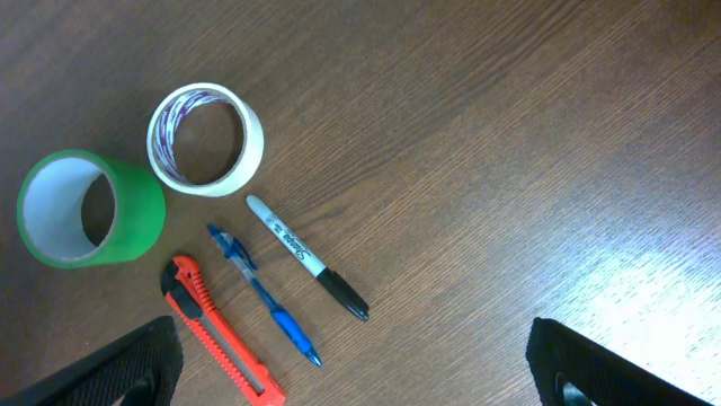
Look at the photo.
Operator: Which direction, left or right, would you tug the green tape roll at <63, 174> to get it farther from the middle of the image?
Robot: left
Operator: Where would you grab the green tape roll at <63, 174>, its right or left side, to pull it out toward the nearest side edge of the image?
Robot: left
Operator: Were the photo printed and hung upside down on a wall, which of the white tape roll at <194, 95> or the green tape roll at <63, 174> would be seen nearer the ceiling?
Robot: the green tape roll
